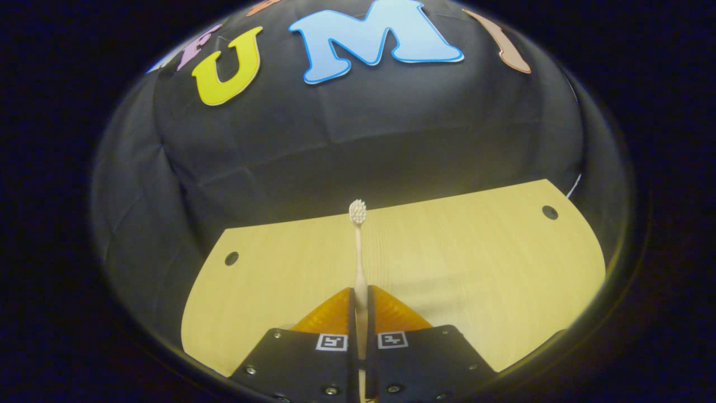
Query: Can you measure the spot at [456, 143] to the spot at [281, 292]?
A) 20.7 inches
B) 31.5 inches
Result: A) 20.7 inches
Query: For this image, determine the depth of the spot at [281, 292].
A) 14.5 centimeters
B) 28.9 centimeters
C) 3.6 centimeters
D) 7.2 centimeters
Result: B) 28.9 centimeters
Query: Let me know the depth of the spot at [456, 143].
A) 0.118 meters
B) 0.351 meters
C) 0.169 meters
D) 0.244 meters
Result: B) 0.351 meters
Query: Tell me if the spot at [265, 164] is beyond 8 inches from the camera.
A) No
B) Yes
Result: B) Yes
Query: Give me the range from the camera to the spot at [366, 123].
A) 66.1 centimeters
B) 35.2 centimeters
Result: B) 35.2 centimeters
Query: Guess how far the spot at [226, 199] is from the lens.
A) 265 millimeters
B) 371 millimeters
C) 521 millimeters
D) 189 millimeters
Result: C) 521 millimeters
